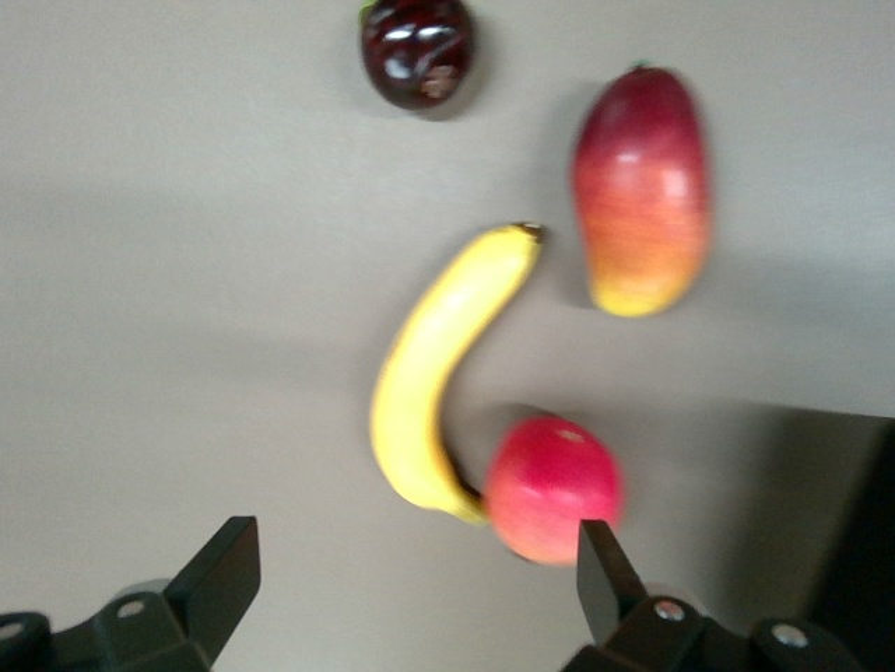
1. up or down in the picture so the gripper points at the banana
up
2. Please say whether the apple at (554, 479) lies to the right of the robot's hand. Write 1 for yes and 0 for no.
1
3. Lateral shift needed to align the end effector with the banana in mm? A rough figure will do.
32 millimetres right
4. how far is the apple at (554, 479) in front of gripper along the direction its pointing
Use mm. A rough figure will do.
116 millimetres
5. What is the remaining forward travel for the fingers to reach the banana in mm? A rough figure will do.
136 millimetres
